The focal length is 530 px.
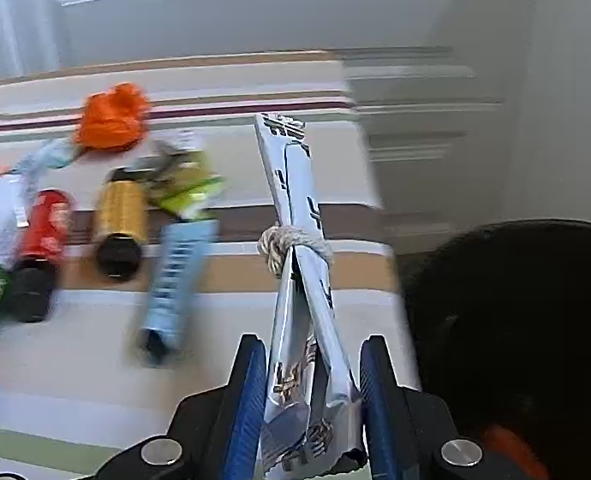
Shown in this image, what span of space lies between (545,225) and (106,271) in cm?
28.6

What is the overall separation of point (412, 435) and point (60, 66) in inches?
32.25

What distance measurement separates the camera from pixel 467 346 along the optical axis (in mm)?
370

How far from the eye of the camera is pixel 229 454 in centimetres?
8.1

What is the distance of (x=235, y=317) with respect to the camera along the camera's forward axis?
20.5 centimetres

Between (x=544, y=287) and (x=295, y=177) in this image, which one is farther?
(x=544, y=287)

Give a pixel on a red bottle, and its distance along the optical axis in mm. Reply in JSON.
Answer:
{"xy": [41, 244], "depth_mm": 216}

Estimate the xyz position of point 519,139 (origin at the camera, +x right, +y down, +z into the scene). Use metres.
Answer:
(0.376, -0.169, 0.821)

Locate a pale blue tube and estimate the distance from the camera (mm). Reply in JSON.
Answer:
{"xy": [176, 290], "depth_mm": 197}

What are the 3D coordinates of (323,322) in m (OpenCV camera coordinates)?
(0.006, 0.019, 0.121)

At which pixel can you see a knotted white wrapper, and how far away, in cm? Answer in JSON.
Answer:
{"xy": [298, 253], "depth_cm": 13.4}

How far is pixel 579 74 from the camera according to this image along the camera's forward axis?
1.976 feet

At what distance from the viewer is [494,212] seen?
0.95m

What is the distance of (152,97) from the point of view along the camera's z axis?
0.39 meters

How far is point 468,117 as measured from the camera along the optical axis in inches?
32.54

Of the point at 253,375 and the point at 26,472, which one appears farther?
the point at 26,472

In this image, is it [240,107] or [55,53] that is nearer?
[240,107]

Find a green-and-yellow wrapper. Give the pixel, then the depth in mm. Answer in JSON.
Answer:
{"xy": [189, 183], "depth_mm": 265}

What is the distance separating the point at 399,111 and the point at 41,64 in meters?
0.58

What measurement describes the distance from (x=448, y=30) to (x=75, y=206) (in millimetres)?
648

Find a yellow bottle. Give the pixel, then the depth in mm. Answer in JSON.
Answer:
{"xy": [122, 222], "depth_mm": 222}

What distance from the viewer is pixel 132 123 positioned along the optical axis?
12.19 inches

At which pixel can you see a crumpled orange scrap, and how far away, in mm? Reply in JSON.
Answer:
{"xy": [113, 116], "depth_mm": 300}
